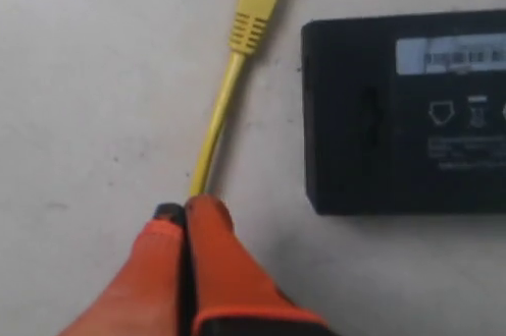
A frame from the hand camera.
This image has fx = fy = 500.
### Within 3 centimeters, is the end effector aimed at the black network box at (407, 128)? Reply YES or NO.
NO

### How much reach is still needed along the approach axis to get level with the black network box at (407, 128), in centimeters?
Looks like 2.1 centimeters.

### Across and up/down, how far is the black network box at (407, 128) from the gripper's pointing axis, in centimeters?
You'd move 5.8 centimeters to the right and 2.2 centimeters up.

